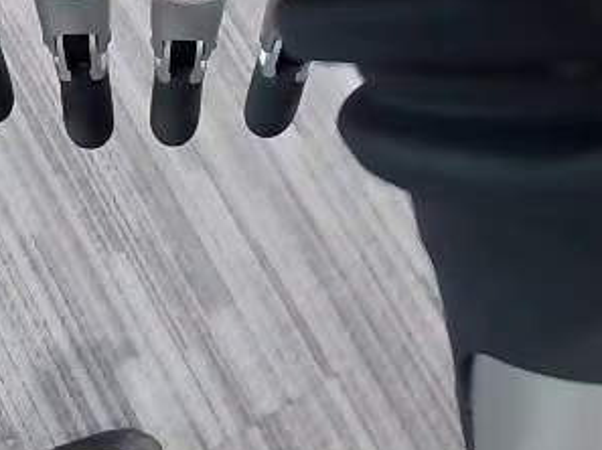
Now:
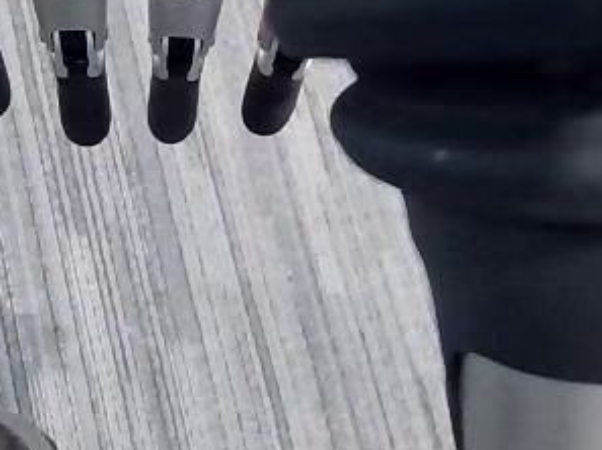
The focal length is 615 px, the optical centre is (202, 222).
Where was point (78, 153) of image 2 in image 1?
[97, 190]
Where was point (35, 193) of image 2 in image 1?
[76, 232]
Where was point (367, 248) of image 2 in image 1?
[352, 188]
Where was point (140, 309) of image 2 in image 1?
[180, 293]
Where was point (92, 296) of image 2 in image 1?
[141, 295]
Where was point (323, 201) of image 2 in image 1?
[305, 161]
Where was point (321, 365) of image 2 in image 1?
[335, 293]
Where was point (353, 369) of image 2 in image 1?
[364, 290]
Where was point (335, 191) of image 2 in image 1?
[312, 150]
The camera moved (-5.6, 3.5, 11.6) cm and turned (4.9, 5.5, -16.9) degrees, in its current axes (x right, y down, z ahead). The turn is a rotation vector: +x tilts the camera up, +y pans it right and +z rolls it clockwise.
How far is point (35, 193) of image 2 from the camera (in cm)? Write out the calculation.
In image 1: (76, 232)
Lens distortion: small
Corrected for the turn = (76, 232) rotated by (-4.9, -5.5, 16.9) degrees = (8, 238)
Parallax in y = 238 - 193 = 45 px
Pixels from centre = 238 - 222 = 16 px
Depth = (focal length · move down - pixels from centre · move ahead) / parallax = (615 · 3.5 - 16 · 11.6) / 45 = (2152.5 - 185.6) / 45 = 1966.9 / 45 = 43.7 cm
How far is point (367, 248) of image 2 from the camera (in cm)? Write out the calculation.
In image 1: (352, 188)
Lens distortion: small
Corrected for the turn = (352, 188) rotated by (-4.9, -5.5, 16.9) degrees = (287, 276)
Parallax in x = 287 - 367 = -80 px
Pixels from centre = 287 - 202 = 85 px
Depth = (focal length · move right - pixels from centre · move ahead) / parallax = (615 · (-5.6) - 85 · 11.6) / (-80) = (-3444 - 986) / (-80) = -4430 / (-80) = 55.4 cm
